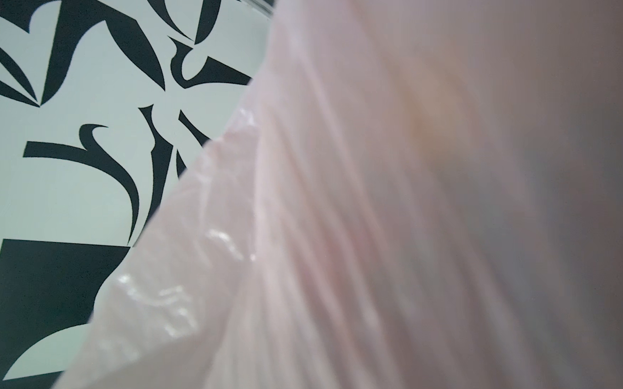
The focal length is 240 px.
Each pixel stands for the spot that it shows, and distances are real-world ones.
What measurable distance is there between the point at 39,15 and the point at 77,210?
0.250m

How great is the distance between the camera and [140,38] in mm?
360

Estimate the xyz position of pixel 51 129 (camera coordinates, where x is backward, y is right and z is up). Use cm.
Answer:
(-30.0, -35.6, 8.4)

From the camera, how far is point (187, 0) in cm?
39.9

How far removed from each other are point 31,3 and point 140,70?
131 mm

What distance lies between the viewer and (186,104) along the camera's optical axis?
1.321 feet

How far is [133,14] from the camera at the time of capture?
0.353m

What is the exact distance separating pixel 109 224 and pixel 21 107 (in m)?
0.176

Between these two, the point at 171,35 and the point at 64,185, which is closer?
the point at 64,185

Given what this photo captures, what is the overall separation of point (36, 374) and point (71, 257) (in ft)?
0.491

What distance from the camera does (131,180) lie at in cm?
35.8

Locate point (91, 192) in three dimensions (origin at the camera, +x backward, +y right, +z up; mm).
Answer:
(-329, -325, 2)

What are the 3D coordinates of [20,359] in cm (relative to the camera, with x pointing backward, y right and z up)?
(-28.7, -38.4, -20.4)

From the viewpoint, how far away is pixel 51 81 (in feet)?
0.983

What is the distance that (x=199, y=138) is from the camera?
0.416m

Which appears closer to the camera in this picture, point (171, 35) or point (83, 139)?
point (83, 139)

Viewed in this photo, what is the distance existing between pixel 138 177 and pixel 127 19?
0.231m

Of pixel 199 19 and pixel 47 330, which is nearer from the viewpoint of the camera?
pixel 47 330

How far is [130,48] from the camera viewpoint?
13.86 inches

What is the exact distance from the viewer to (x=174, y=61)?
390mm

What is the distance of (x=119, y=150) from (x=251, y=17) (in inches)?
13.57
